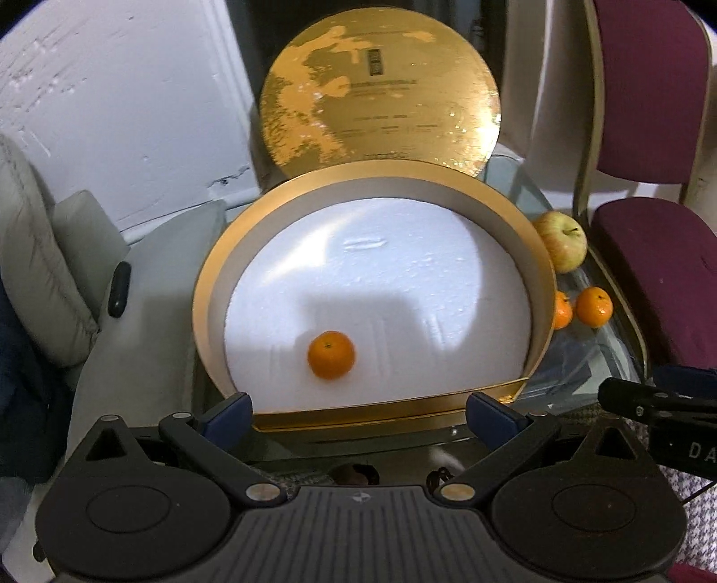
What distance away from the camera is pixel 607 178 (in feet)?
1.573

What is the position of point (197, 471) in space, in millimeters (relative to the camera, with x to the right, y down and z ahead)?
(-41, 39, 68)

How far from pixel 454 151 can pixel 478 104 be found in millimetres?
84

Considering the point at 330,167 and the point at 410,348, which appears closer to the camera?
the point at 410,348

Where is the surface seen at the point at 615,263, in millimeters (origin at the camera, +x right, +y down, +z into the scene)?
(369, -73, 385)

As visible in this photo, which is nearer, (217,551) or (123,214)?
(217,551)

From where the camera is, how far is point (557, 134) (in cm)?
47.9

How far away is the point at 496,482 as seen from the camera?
0.199ft

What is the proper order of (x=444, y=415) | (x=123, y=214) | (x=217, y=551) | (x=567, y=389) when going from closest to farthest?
(x=217, y=551), (x=444, y=415), (x=567, y=389), (x=123, y=214)

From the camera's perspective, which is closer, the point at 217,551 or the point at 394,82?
the point at 217,551

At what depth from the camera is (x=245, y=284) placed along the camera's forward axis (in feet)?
1.280

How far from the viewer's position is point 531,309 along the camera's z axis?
0.326 metres

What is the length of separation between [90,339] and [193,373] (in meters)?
0.279

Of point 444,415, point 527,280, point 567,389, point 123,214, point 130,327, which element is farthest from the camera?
point 123,214

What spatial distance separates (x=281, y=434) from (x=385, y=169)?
33.9 cm

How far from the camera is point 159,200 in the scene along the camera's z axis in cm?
52.9

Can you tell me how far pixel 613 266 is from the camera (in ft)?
1.277

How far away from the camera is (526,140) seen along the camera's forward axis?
0.517m

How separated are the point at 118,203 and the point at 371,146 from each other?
1.676 feet

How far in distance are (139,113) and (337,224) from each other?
401 millimetres

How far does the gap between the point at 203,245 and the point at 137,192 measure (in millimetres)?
250

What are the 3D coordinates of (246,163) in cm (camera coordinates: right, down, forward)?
(-20.2, -25.8, 50.9)

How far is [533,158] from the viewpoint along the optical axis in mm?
530
